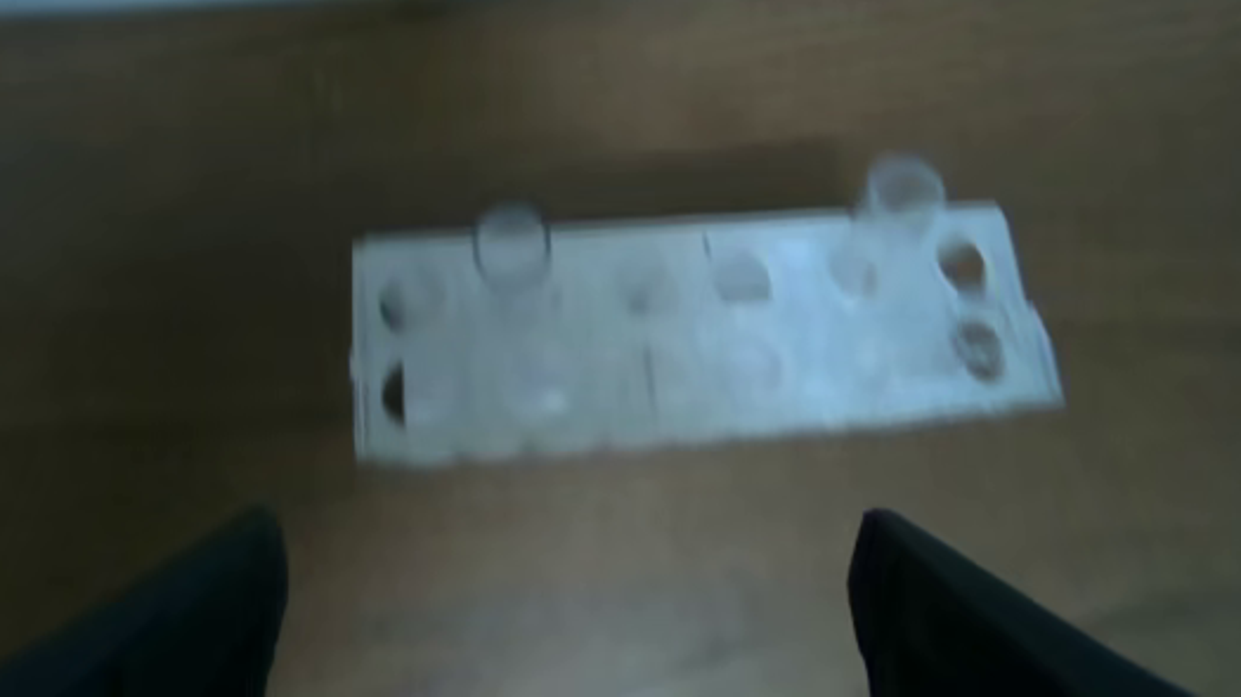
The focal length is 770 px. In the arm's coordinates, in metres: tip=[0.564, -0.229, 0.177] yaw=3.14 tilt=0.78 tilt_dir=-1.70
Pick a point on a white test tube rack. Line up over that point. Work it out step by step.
White test tube rack: at (696, 355)
Going straight down, the gripper lands at: (532, 527)
Gap right in the image ≈ 0.039 m
Gap up in the image ≈ 0.045 m
Image right, in the arm's axes = (cos(yaw), sin(yaw)) = (cos(3.14), sin(3.14)) = (-1.000, 0.002)
Image up, in the arm's axes = (-sin(yaw), cos(yaw)) = (-0.002, -1.000)
Move = gap right * image right + gap up * image up = 0.039 * (-1.000, 0.002) + 0.045 * (-0.002, -1.000) = (-0.039, -0.045) m
Target = tip + move = (0.564, -0.229) + (-0.039, -0.045) = (0.525, -0.274) m
Length of the move = sqrt((-0.039)^2 + (-0.045)^2) = 0.060 m
Lined up before the move (within 0.02 m)? 0.060 >= 0.02, so no
